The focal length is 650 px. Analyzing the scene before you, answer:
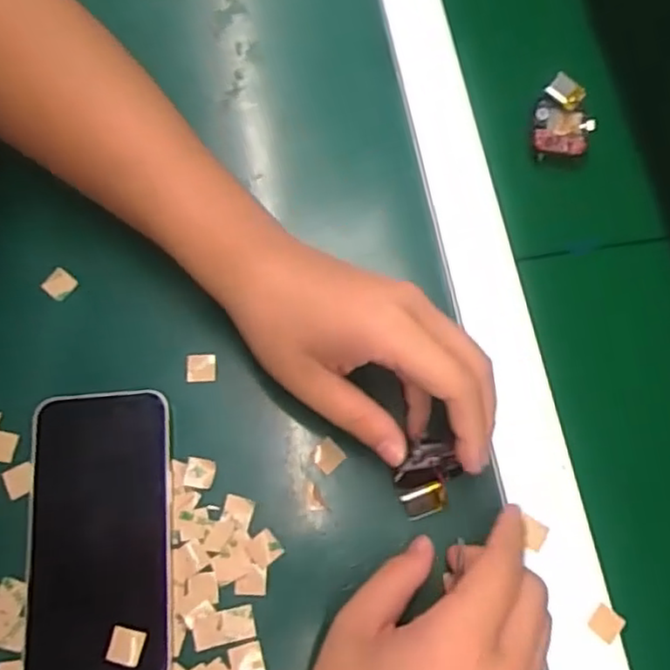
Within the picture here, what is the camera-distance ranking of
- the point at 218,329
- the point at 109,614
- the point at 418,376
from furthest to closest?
1. the point at 218,329
2. the point at 109,614
3. the point at 418,376

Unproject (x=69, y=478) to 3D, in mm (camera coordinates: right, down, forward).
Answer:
(-140, 76, 345)

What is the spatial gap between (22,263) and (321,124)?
58.7 cm

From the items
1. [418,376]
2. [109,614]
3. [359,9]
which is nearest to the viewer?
[418,376]

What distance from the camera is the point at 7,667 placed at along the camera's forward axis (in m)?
0.321

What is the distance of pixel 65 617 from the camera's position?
322mm

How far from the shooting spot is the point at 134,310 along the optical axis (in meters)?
0.384

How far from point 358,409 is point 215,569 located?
0.377 ft

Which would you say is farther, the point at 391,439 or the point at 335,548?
the point at 335,548

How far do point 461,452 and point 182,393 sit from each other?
6.30 inches

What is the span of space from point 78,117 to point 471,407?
9.69 inches

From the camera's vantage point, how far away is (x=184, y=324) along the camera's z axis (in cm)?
37.6

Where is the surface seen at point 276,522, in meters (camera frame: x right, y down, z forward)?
(-0.031, 0.098, 0.342)

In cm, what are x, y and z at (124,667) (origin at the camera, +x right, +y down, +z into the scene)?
(-10.1, 15.9, 31.3)

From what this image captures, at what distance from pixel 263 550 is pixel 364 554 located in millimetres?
52

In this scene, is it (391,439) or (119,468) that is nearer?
(391,439)

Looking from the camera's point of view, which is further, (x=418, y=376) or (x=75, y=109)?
(x=75, y=109)

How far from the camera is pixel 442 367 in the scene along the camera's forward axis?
0.283 m

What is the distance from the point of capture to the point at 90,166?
13.90 inches

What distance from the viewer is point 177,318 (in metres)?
0.378

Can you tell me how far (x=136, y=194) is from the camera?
33.9 cm

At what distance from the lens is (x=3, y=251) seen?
1.257 ft

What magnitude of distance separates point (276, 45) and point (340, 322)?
61.9 centimetres
